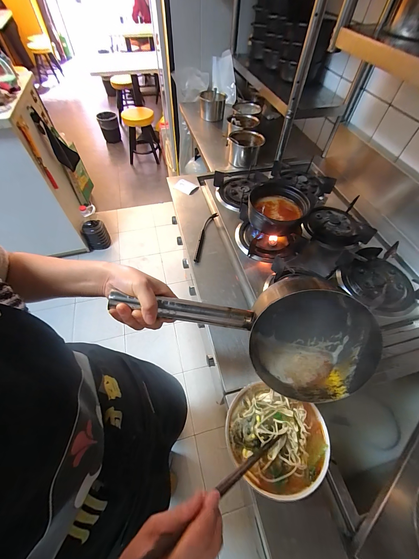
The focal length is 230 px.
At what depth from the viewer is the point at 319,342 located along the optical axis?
415mm

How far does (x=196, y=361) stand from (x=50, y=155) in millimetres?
1518

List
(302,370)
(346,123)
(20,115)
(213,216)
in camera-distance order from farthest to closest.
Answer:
(20,115) > (346,123) > (213,216) > (302,370)

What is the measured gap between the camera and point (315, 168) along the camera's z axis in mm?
1074

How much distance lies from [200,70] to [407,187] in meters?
1.33

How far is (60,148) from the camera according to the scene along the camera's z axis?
1472 mm

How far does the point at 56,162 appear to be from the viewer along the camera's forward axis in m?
1.49

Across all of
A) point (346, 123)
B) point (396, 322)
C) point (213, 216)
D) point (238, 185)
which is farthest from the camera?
point (346, 123)

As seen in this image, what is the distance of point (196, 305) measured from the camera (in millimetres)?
337

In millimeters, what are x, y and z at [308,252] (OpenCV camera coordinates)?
(324, -90, 760)

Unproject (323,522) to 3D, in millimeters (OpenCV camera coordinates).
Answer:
(235, 499, 474)

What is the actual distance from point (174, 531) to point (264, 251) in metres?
0.65

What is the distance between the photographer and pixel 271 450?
0.40 metres

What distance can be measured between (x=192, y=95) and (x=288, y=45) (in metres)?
0.67

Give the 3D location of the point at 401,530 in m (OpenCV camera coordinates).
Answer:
(0.350, 0.456, 0.420)

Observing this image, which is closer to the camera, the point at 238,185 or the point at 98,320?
the point at 238,185

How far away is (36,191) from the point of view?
128.4 cm

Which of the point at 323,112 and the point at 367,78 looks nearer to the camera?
the point at 367,78

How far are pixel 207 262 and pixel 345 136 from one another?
0.98 m

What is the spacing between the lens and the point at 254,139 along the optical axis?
104.7 centimetres

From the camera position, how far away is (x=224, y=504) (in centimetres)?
97.0

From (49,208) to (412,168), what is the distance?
1.73 m

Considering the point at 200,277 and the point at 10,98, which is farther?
the point at 10,98
